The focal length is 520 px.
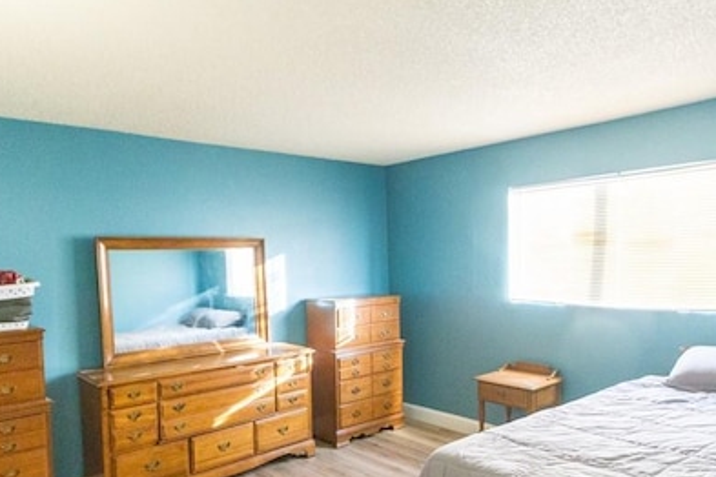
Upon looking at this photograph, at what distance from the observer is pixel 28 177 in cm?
339

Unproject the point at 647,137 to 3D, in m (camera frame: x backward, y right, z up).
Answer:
(-3.35, 1.89, 0.65)

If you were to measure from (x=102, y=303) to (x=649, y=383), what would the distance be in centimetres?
344

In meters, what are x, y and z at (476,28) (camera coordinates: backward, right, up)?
(-2.15, 0.48, 0.82)

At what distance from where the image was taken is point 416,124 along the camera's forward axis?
3609mm

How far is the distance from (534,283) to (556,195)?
693 mm

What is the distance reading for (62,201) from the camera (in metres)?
3.49

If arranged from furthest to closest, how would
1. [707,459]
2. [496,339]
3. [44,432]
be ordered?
[496,339] > [44,432] > [707,459]

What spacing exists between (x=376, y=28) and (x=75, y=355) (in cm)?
278

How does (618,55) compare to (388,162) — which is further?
(388,162)

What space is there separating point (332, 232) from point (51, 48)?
2780mm

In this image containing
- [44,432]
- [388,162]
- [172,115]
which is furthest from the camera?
[388,162]

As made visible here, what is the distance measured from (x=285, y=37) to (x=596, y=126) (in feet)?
7.85

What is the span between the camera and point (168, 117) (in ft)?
11.2

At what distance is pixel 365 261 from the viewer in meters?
5.05

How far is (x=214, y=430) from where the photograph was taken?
341 centimetres

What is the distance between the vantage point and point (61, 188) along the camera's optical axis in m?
3.49

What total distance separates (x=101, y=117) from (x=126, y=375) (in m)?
1.58

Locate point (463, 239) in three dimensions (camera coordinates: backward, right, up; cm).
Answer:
(-450, 93, -2)

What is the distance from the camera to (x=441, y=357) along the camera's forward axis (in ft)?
15.2

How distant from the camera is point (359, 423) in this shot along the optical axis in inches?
167

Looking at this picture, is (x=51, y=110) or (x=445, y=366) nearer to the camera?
(x=51, y=110)

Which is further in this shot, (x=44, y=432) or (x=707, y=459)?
(x=44, y=432)
